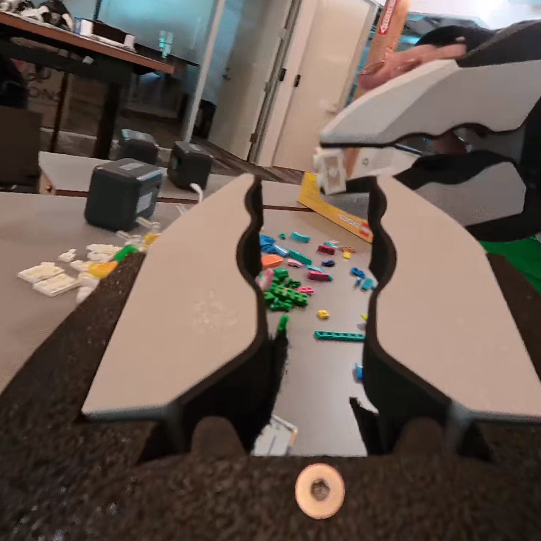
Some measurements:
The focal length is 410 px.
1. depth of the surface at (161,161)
371.9 centimeters.
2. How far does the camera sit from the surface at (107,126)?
198.9 centimeters.
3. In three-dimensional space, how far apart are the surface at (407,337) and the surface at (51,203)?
45.5 centimeters.
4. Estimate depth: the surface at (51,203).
44.6 centimeters.
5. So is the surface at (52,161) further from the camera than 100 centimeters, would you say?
No.
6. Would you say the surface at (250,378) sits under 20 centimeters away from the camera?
Yes.
